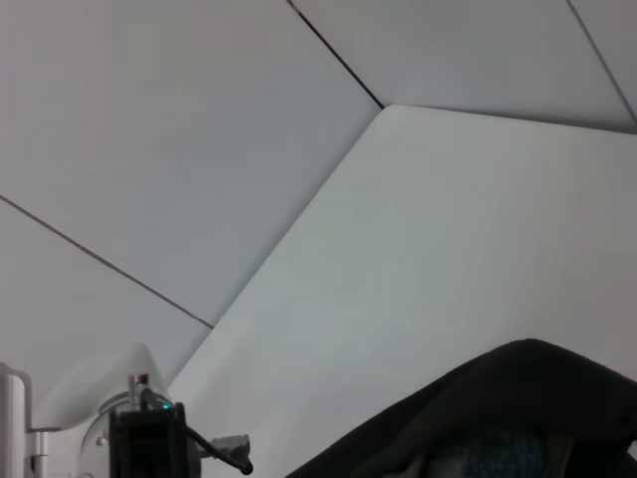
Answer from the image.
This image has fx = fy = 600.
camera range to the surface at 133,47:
0.704 m.
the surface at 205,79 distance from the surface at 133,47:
0.091 m.
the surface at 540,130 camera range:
0.625 m.
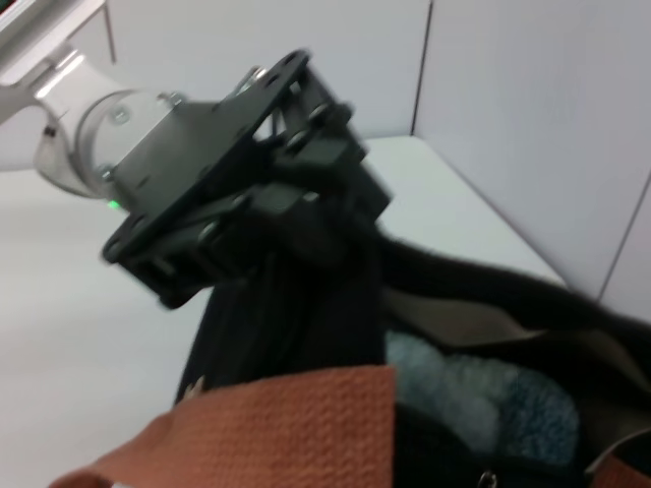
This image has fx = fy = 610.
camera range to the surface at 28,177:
0.730 m.
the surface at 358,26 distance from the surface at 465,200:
0.263 m.
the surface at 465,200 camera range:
0.764 m.
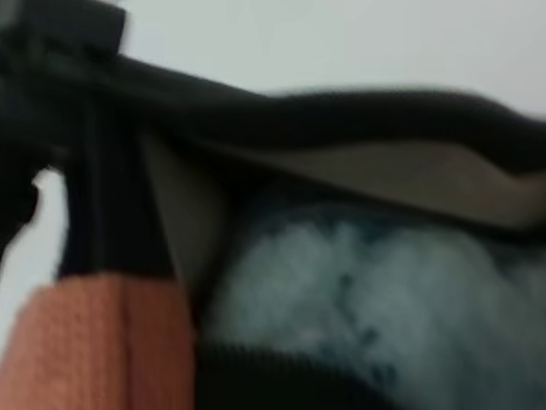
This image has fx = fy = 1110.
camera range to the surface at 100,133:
0.167 m.
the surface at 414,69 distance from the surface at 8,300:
0.275 m.
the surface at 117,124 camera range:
0.170 m.
